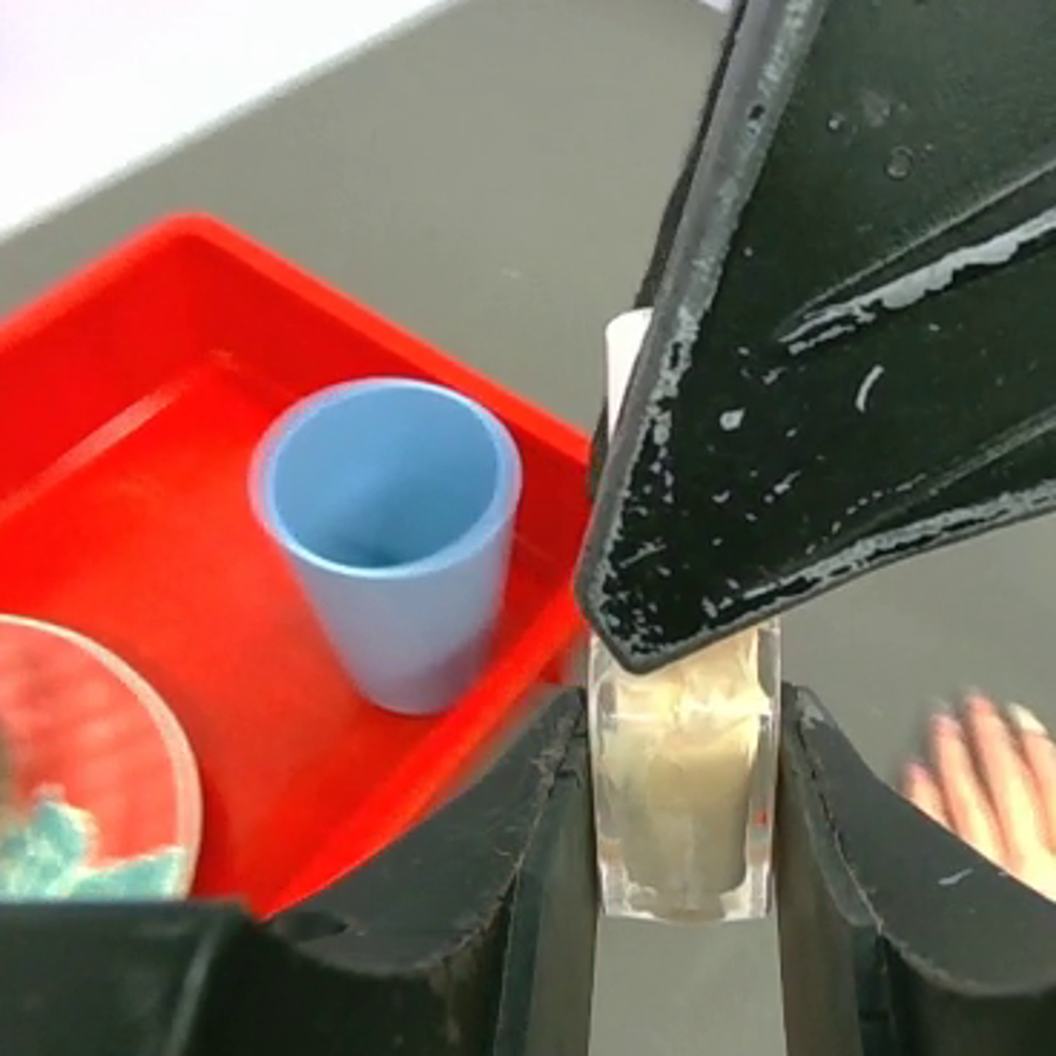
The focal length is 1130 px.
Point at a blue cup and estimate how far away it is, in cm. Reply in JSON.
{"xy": [383, 480], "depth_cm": 44.6}
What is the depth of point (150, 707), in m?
0.443
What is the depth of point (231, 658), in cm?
48.9
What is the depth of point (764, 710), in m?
0.115
